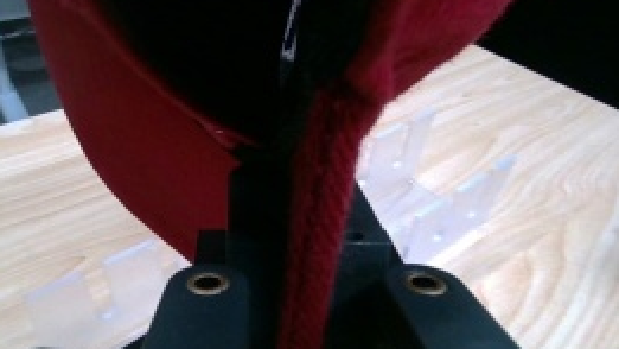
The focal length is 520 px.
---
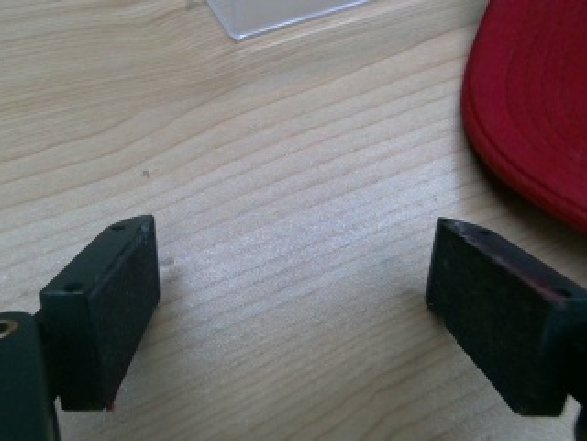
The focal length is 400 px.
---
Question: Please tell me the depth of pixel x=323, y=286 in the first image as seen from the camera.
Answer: about 7.8 cm

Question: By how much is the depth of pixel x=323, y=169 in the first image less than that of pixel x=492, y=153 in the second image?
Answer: 10.8 cm

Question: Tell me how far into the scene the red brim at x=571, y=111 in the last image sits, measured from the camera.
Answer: about 19.7 cm

